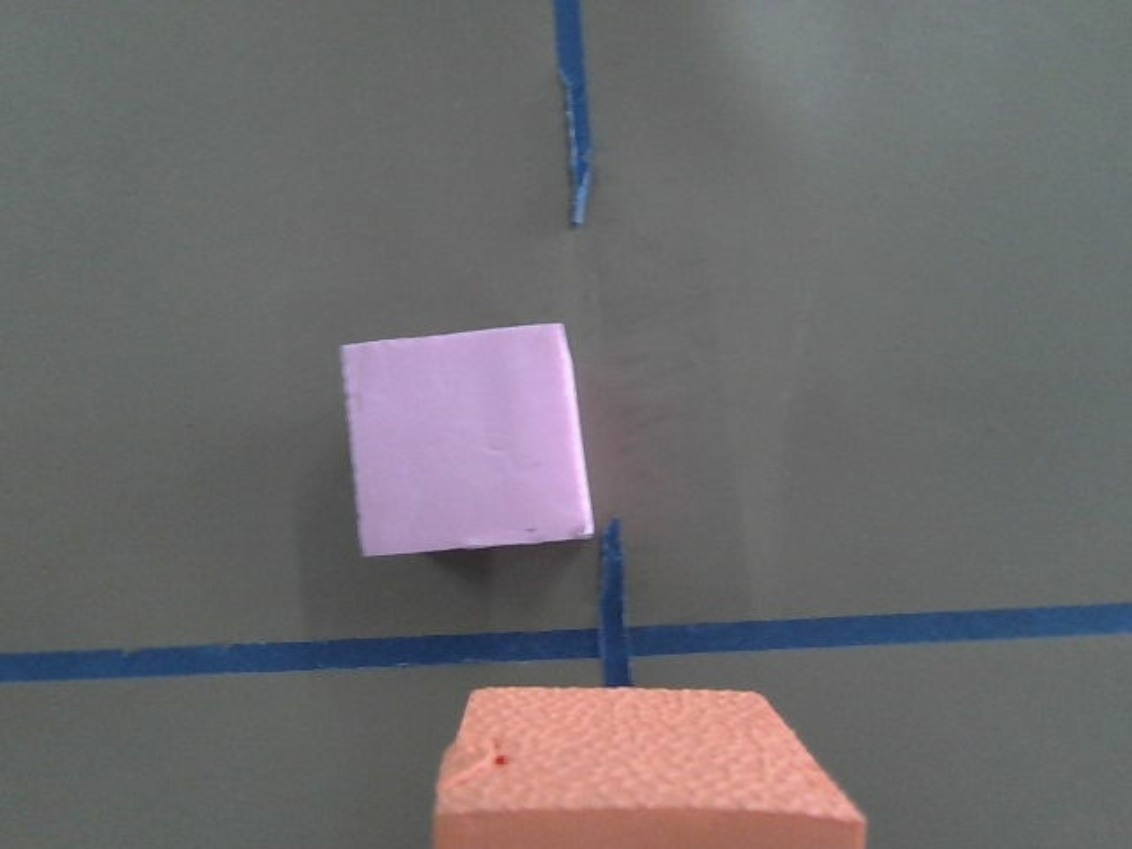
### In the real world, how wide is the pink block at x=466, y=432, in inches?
around 2.5 inches

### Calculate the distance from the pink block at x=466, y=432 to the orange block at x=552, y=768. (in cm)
around 12.6 centimetres

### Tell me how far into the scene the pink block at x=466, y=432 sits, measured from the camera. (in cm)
around 22.6 centimetres

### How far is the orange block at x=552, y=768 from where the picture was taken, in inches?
around 4.3 inches

